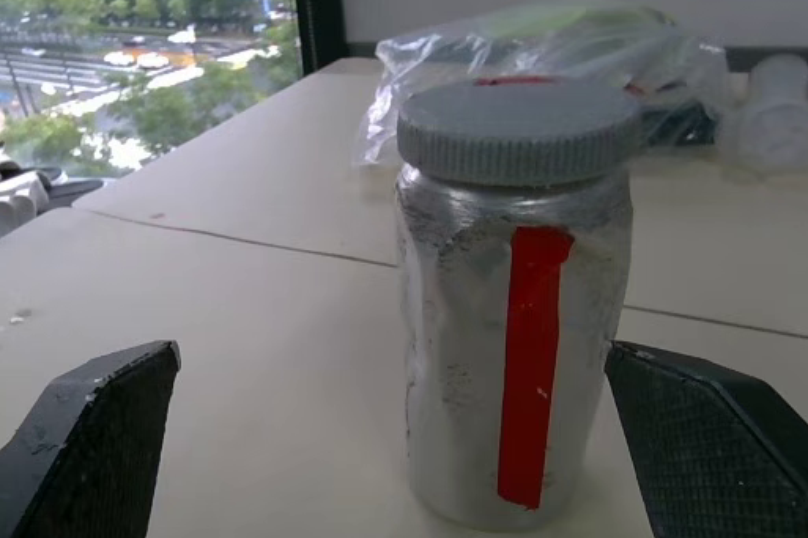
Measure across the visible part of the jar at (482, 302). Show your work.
True span ≈ 3.9 cm
Endpoints: (404, 301), (621, 306)
Span in the image = √((621 − 404)² + (306 − 301)²) = 217 px
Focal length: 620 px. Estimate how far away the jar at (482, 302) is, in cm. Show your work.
Depth = focal length × true span ÷ span in the image = 620 × 3.9 ÷ 217 = 11.1 cm
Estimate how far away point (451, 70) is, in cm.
36.8
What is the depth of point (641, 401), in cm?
9.7
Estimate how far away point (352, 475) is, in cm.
15.8
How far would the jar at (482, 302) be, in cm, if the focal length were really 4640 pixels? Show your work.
Depth = focal length × true span ÷ span in the image = 4640 × 3.9 ÷ 217 = 83.4 cm
